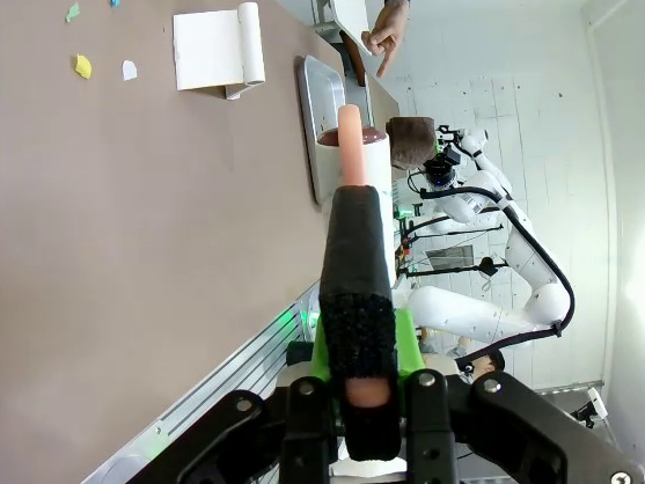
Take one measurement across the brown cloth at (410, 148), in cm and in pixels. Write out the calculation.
Actual size ≈ 12.7 cm
Edges: (410, 117), (410, 168)
Size in pixels = 168 - 117 = 51 px
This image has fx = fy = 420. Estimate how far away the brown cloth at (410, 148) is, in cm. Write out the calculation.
Distance = focal length × actual size / size in pixels = 420 × 12.7 / 51 = 104.6 cm
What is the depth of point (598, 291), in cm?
385.2
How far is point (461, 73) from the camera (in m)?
3.87
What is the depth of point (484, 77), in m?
3.81
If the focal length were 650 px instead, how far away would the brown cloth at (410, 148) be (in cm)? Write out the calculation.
Distance = focal length × actual size / size in pixels = 650 × 12.7 / 51 = 161.9 cm
